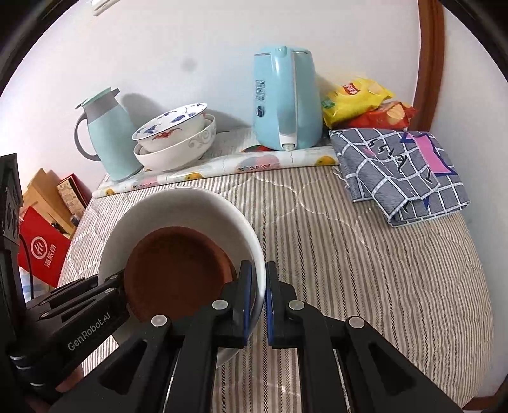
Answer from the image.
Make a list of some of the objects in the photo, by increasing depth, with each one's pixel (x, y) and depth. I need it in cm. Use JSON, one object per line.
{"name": "brown bowl", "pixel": [173, 272], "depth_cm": 11.7}
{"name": "gray checkered cloth", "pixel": [411, 179], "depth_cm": 25.3}
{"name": "blue electric kettle", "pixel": [288, 114], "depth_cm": 25.9}
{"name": "red snack bag", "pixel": [395, 115], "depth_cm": 26.6}
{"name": "light blue pitcher", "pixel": [111, 129], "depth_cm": 32.4}
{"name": "yellow chip bag", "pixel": [352, 100], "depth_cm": 32.5}

